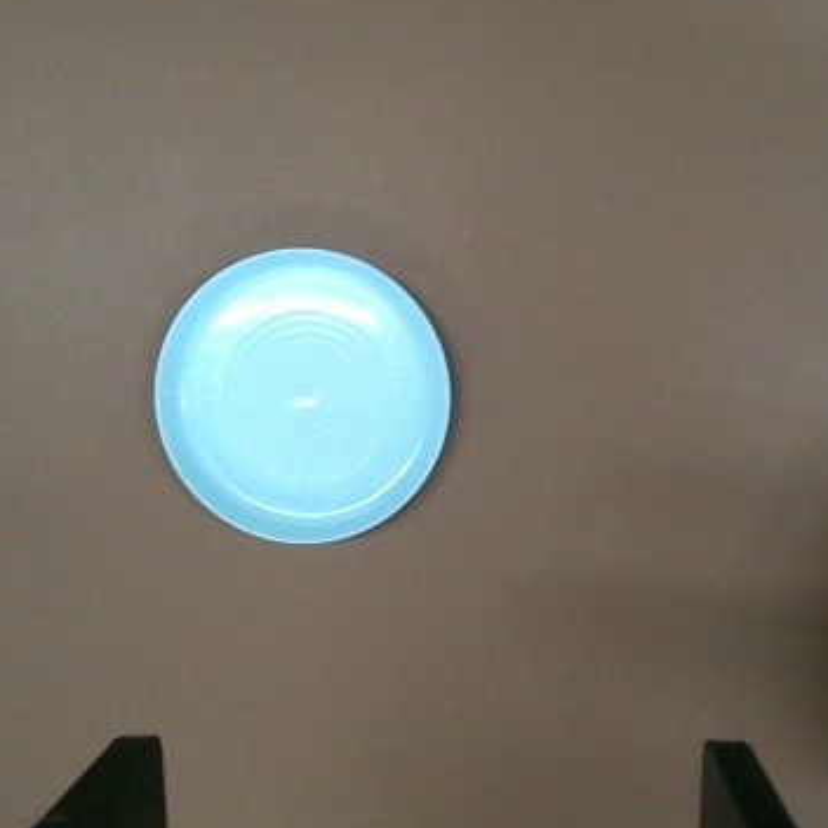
Let's figure out how wide the blue plate is.
18.6 centimetres

Range to the blue plate?
58.3 centimetres

